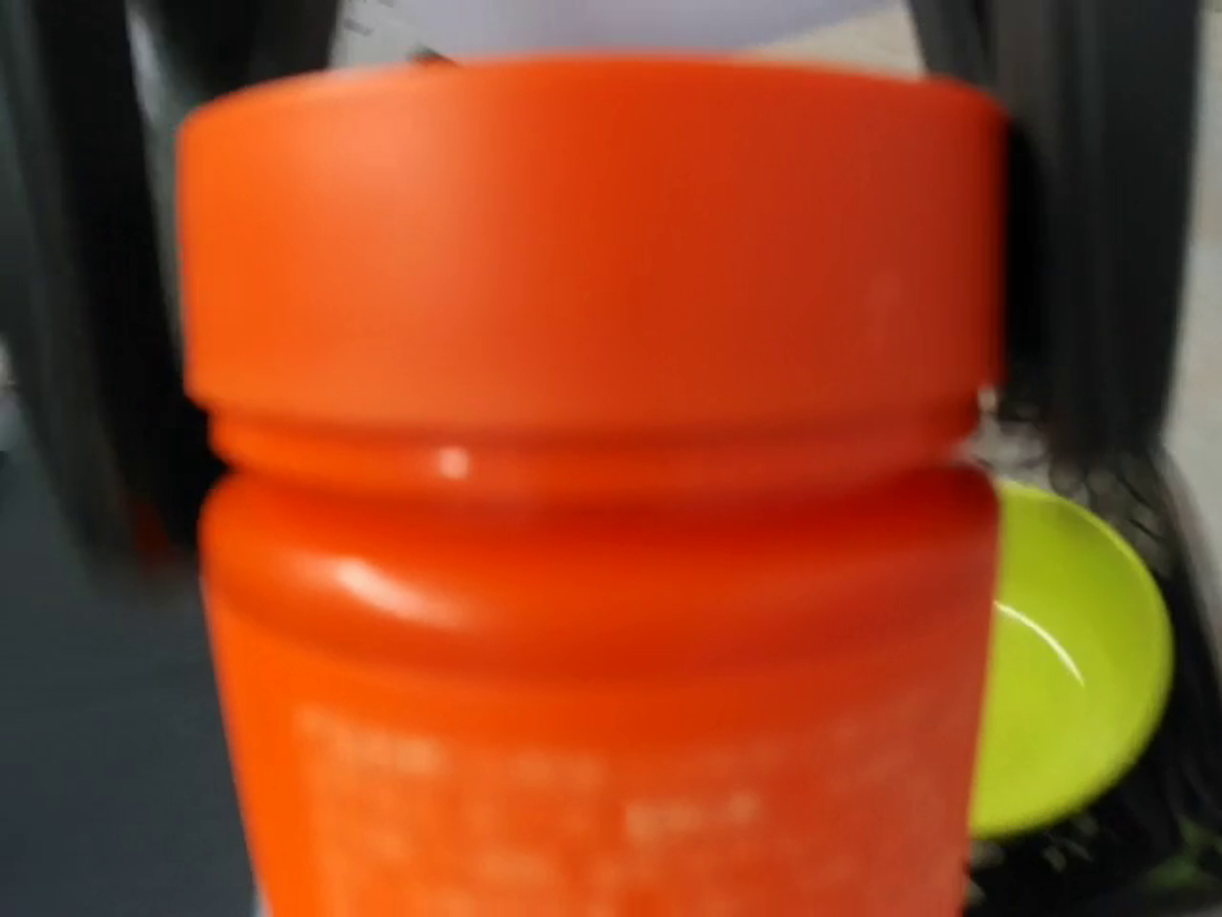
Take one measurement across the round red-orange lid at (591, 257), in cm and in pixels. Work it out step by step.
Actual size ≈ 1.7 cm
Edge pixels: (591, 58), (591, 432)
Size in pixels = 432 − 58 = 374 px
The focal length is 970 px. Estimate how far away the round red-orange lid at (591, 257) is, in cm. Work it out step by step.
Distance = focal length × actual size / size in pixels = 970 × 1.7 / 374 = 4.4 cm
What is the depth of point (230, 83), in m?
0.093
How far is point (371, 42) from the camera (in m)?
0.451
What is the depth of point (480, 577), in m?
0.049
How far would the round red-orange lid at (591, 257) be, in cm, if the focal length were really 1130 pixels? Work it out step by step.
Distance = focal length × actual size / size in pixels = 1130 × 1.7 / 374 = 5.1 cm
